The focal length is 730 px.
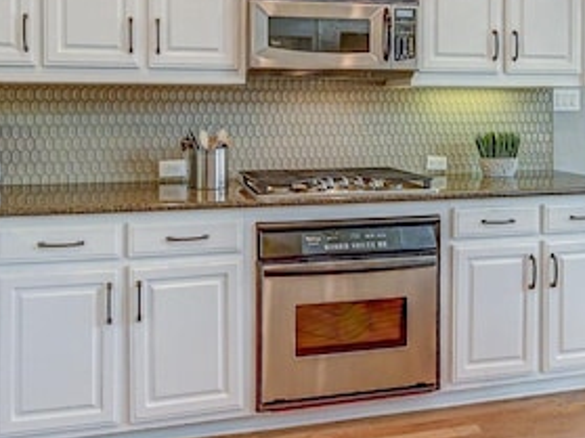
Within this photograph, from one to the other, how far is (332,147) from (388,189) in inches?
24.7

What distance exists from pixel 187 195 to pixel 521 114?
1.84 meters

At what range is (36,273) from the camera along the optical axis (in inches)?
105

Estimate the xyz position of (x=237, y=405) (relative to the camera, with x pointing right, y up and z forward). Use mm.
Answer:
(-195, -699, 2884)

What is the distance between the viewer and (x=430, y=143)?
11.8ft

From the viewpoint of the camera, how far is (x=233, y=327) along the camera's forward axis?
2.83 meters

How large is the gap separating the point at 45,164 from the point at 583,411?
2520 millimetres

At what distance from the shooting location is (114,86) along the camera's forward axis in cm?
325

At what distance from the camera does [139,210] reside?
2.69 m

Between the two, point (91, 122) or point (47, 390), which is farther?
point (91, 122)

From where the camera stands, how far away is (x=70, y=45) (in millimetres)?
2896

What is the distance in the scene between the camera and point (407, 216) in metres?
2.89

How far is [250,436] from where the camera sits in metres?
2.95

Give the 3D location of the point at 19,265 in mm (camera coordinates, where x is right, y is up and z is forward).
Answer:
(-926, -147, 2642)

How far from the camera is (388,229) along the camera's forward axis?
9.37 feet

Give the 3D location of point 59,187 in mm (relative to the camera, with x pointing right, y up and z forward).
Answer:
(-974, 145, 3204)

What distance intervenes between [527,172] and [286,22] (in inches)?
60.3

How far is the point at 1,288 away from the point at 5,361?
26 centimetres

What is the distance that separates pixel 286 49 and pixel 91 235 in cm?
106

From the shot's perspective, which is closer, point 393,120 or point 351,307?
point 351,307
